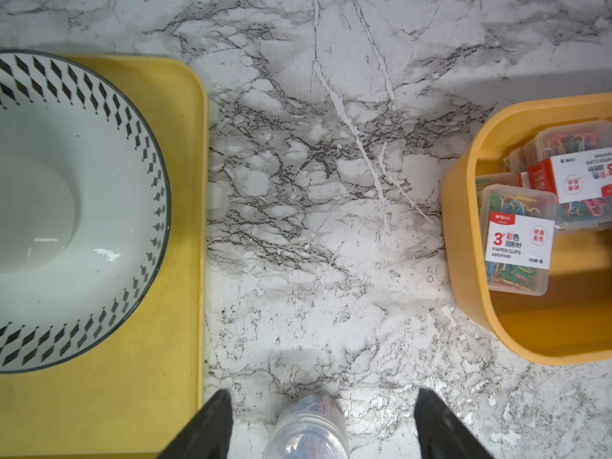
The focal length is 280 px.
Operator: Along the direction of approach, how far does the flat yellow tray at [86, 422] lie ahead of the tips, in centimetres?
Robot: 7.3cm
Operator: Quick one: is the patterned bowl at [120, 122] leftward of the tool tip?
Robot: yes
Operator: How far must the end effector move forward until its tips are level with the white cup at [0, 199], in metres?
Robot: 0.089m
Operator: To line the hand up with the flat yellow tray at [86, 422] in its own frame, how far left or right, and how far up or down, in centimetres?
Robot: 18.3cm to the left; 12.5cm down
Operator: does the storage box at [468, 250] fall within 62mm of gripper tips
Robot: no
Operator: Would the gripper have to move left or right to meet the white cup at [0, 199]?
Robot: left
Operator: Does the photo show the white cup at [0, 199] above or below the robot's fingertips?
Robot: above
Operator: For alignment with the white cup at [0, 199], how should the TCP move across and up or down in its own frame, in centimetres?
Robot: 18.1cm to the left; 3.9cm up
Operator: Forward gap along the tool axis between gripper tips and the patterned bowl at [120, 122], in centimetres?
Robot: 15.6cm
